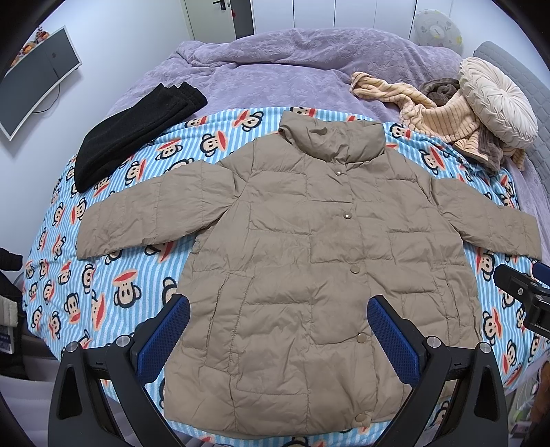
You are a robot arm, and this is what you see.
distance from point (x=421, y=319) to the purple quilt at (x=292, y=69)	883 millimeters
distance from point (x=372, y=154) to the monkey-print blanket at (x=102, y=275)	635 millimeters
distance from point (x=326, y=228) to point (x=455, y=201)	329 millimeters
distance from point (x=319, y=200) to point (x=102, y=203)	507 millimeters
the purple quilt at (x=292, y=69) distance from viewpoint	641 millimeters
measured depth of the monkey-print blanket at (x=102, y=275)	333 millimeters
point (x=102, y=203)-point (x=421, y=319) closer to camera	point (x=421, y=319)
